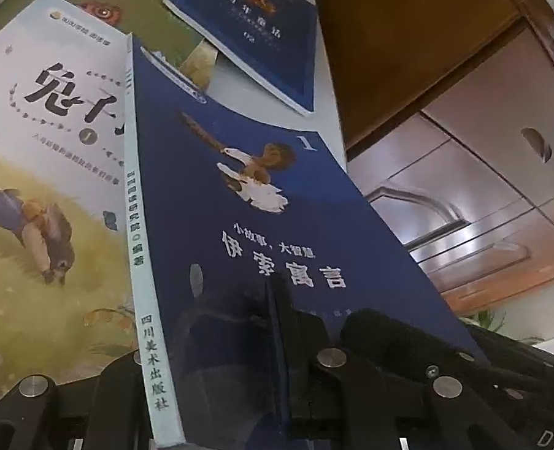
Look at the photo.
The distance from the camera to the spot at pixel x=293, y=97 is 32.3 centimeters.
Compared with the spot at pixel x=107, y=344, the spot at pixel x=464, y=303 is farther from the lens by 100.2 centimeters.
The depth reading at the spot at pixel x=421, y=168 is 44.2 centimeters.
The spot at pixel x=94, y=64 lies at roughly 19.4 centimeters from the camera.
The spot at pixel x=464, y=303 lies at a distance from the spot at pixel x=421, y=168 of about 91.4 centimeters.
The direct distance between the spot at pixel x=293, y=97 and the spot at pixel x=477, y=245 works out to 55.7 centimeters.
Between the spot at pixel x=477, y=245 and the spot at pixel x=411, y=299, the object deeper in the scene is the spot at pixel x=477, y=245.
